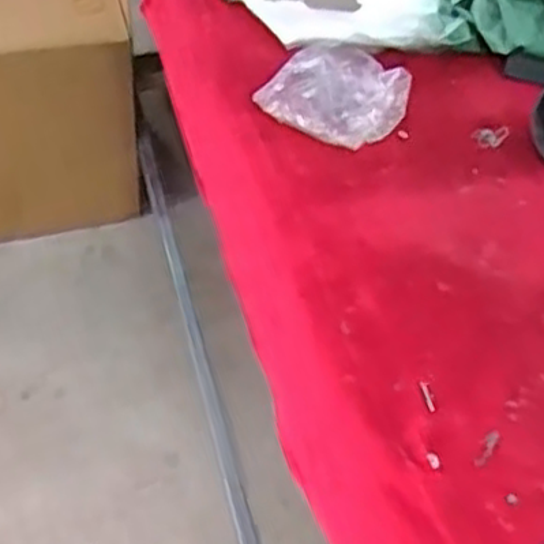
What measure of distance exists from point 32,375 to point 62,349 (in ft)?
0.225

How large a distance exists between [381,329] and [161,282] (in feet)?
3.953

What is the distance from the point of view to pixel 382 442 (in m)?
0.495

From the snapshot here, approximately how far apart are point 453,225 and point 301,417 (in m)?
0.179

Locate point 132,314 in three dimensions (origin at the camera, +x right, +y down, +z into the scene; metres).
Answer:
(-0.246, 0.074, 1.693)

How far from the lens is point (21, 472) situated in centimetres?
136.6

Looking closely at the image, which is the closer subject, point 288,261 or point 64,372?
point 288,261

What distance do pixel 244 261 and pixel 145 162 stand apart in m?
1.249

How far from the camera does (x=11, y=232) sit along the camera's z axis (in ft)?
6.467

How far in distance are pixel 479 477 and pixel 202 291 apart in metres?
1.199

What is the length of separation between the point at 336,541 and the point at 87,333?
3.878ft

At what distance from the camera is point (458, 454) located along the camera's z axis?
50.4 cm

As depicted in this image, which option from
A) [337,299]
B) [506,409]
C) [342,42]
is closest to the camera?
[506,409]

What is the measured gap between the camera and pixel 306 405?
0.576m

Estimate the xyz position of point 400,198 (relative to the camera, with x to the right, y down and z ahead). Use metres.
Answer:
(0.091, -0.052, 0.671)

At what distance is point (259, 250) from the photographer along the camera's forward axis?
27.20 inches

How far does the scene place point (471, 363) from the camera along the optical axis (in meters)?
0.549

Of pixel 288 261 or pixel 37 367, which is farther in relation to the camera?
pixel 37 367

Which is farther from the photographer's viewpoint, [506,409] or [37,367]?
[37,367]

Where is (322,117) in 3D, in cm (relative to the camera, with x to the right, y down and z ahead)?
(3.7, -11.4, 69.7)

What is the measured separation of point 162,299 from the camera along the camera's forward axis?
1720 millimetres

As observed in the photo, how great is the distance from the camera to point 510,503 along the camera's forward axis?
485 millimetres

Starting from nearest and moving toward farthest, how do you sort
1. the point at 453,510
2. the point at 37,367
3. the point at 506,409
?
the point at 453,510
the point at 506,409
the point at 37,367
